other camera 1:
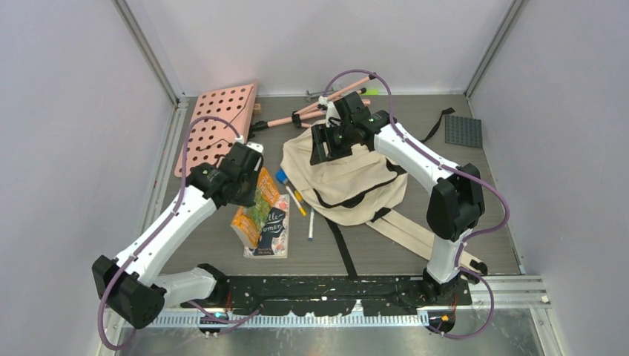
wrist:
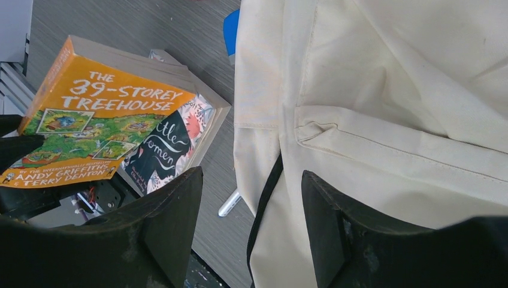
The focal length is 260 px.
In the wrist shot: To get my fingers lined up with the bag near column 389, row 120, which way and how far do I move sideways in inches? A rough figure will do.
Measured left/right from the fingertips, the bag near column 389, row 120 sits 5 inches to the right.
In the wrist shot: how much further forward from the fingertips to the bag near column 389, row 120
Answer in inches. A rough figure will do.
The remaining forward travel before the fingers are even with the bag near column 389, row 120 is 3 inches.
